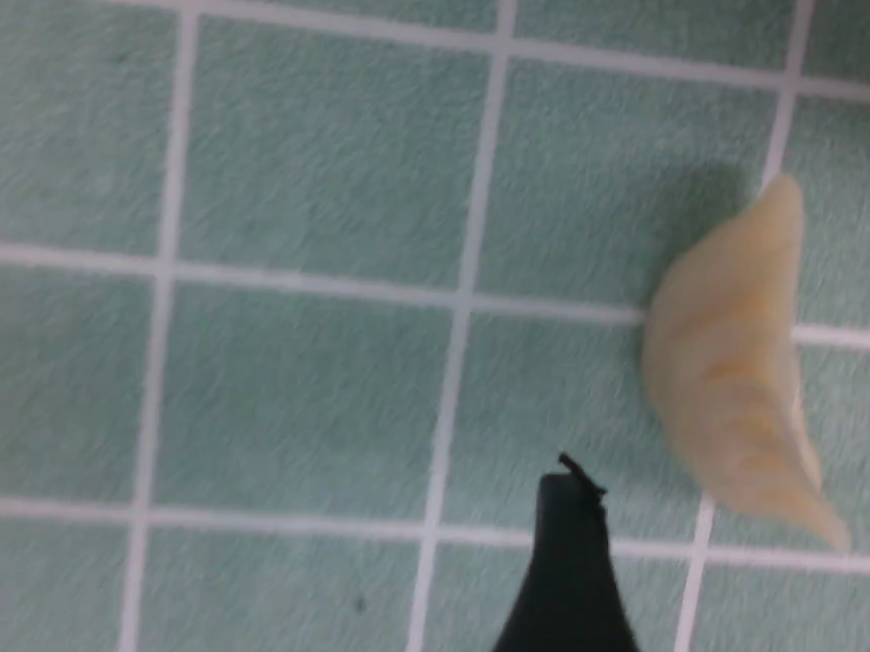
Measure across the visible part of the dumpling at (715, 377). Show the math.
Actual size ≈ 2.6 cm
Endpoints: (645, 387), (798, 366)
Size in pixels = √((798 − 645)² + (387 − 366)²) = 154 px
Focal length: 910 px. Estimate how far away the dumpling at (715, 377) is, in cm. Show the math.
Depth = focal length × actual size / size in pixels = 910 × 2.6 / 154 = 15.4 cm
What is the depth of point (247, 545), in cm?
15.2
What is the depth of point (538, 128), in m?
0.148
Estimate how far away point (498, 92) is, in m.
0.147
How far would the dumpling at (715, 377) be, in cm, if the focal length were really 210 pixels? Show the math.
Depth = focal length × actual size / size in pixels = 210 × 2.6 / 154 = 3.5 cm
